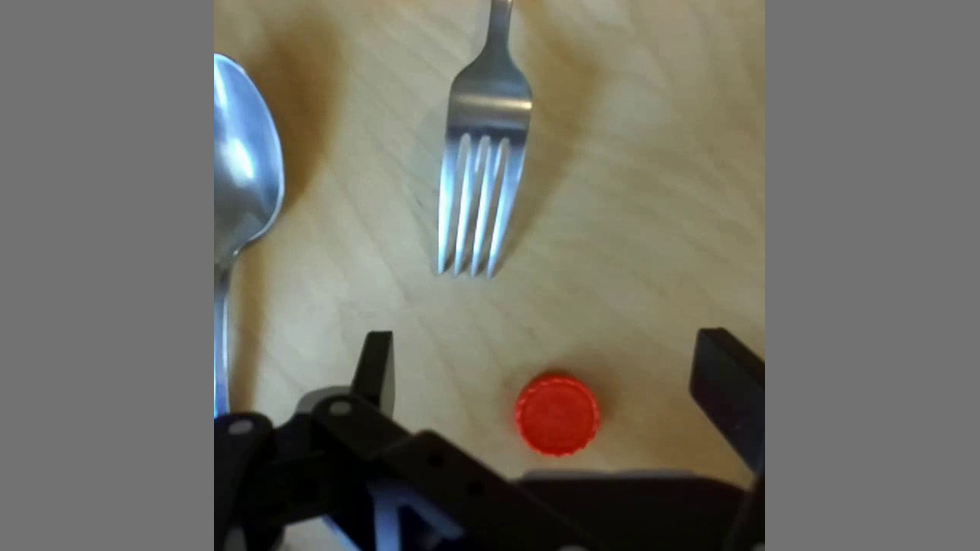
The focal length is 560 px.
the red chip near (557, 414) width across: 3.4 centimeters
